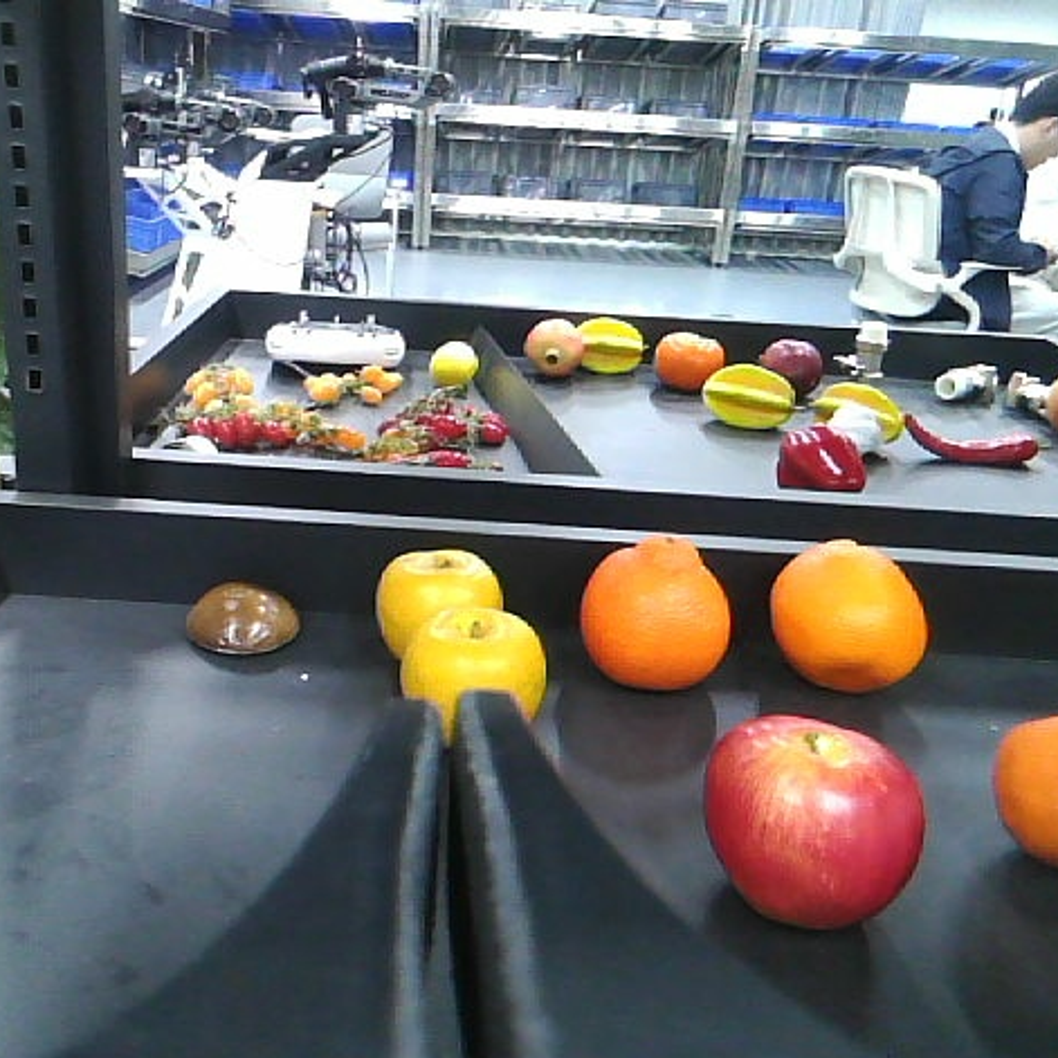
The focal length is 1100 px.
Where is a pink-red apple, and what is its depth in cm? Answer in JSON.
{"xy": [812, 821], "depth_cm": 48.9}
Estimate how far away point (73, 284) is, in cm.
77.9
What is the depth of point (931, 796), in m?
0.634
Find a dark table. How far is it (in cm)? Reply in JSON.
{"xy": [28, 834], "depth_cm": 52.9}
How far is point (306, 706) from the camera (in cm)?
66.6
